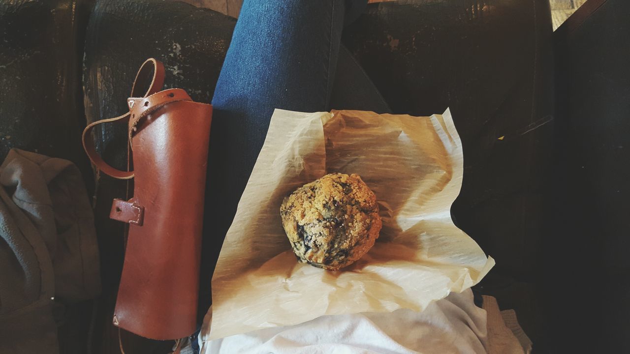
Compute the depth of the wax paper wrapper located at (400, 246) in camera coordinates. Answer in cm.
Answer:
40.3 centimeters
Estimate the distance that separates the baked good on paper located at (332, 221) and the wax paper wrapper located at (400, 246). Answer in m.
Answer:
0.082 meters
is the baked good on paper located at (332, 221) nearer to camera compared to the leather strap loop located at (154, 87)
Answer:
Yes
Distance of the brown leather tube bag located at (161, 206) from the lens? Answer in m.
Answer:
0.398 meters
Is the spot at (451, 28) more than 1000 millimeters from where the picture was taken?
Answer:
No
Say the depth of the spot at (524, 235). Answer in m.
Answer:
0.521 meters
